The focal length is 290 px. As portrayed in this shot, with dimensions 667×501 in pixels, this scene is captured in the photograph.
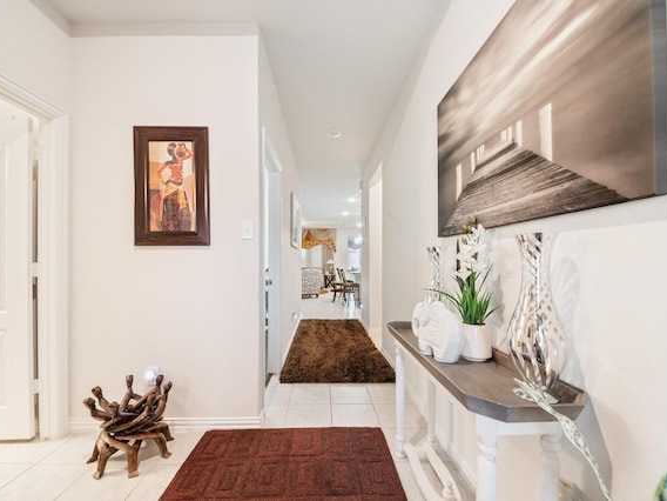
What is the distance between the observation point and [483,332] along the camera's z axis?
1.17 m

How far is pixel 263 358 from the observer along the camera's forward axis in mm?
2105

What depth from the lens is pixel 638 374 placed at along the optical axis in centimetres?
72

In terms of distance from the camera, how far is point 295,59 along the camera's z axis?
225 cm

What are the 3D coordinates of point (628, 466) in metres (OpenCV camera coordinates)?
(0.73, 0.54, 0.73)

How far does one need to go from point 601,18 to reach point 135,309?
2.51 meters

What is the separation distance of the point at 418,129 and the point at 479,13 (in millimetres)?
827

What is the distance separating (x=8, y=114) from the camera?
1764 mm

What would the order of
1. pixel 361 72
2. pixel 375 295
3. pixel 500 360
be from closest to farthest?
pixel 500 360, pixel 361 72, pixel 375 295

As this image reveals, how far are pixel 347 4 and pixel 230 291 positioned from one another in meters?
1.94

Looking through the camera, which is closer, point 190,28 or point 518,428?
point 518,428

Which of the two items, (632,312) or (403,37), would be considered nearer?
(632,312)

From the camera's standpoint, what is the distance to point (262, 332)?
2.03 metres

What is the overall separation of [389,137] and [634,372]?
2815 millimetres

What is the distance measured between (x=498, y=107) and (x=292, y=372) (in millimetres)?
2622

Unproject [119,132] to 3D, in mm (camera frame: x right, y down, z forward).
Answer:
(-1430, -787, 1876)

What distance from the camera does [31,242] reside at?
176 centimetres

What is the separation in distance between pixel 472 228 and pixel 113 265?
7.09 feet

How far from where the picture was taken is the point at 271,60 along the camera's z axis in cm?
227

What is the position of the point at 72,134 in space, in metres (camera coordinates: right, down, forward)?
(-1.73, -0.77, 1.85)

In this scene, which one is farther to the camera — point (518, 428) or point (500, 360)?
point (500, 360)

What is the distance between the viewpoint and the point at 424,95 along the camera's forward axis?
6.73 feet

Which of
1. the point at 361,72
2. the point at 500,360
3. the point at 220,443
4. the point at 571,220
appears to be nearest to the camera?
the point at 571,220
